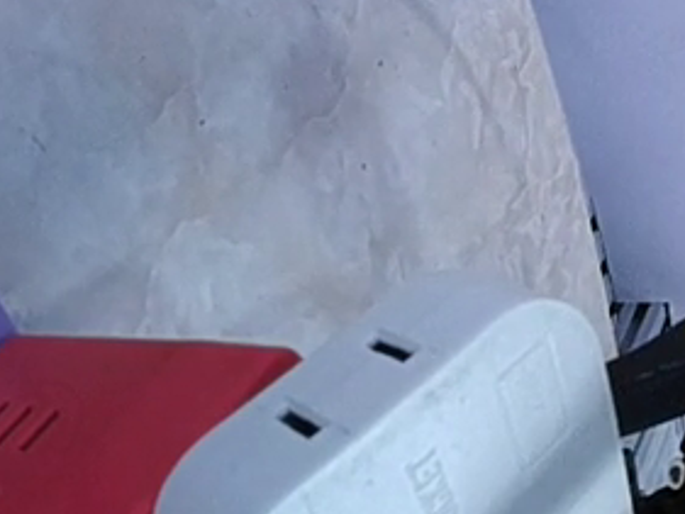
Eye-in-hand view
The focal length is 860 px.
Operator: what depth is point (318, 444) at
[A] 14.4 cm [B] 8.0 cm
Robot: B
Operator: Can you estimate how far point (459, 45) is from point (40, 478)?
[A] 58.2 cm [B] 27.0 cm
Robot: B
Operator: What depth does the camera see point (174, 196) at?
[A] 21.0 cm [B] 41.1 cm
Robot: A
Operator: What's the depth of point (23, 244) in this frame?
[A] 5.8 cm [B] 30.4 cm [C] 17.5 cm [D] 10.1 cm
Robot: C
Operator: What depth does the camera see point (308, 364) at?
[A] 16.4 cm [B] 29.7 cm [C] 9.1 cm
Robot: C
Operator: Given point (40, 478) and point (35, 388), return the one farther from the camera.
[A] point (35, 388) [B] point (40, 478)
Robot: A
